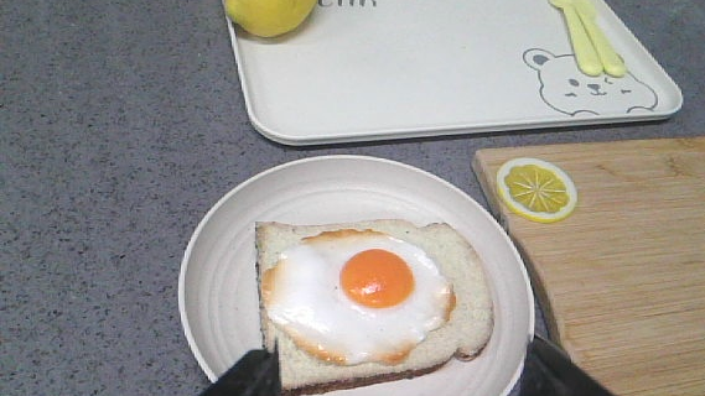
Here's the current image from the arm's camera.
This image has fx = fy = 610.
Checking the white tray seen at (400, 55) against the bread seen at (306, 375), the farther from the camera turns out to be the white tray.
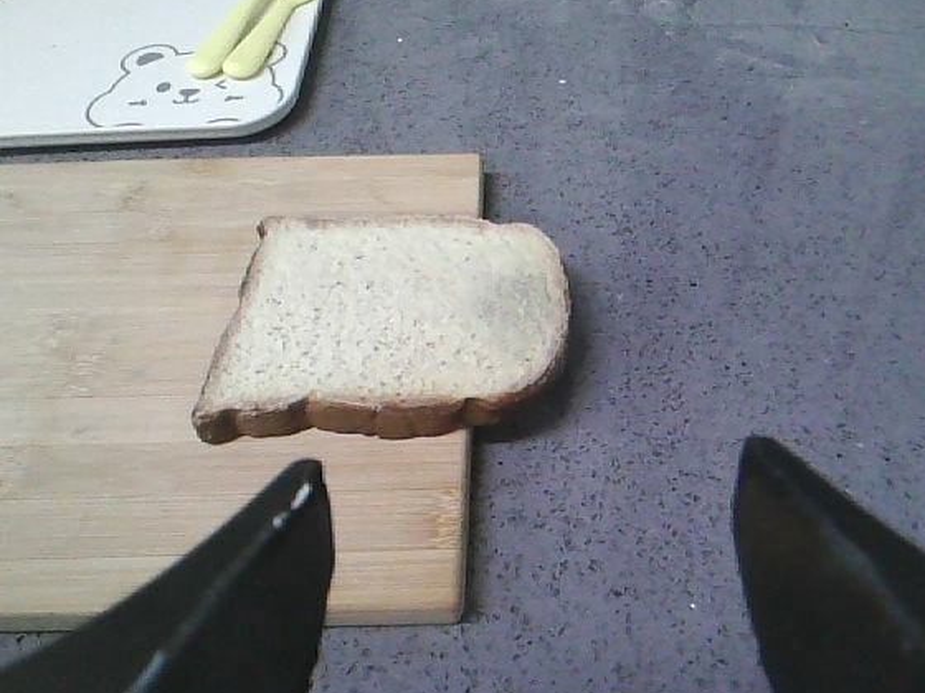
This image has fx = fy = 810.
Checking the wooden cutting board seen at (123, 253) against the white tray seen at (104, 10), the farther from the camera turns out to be the white tray.
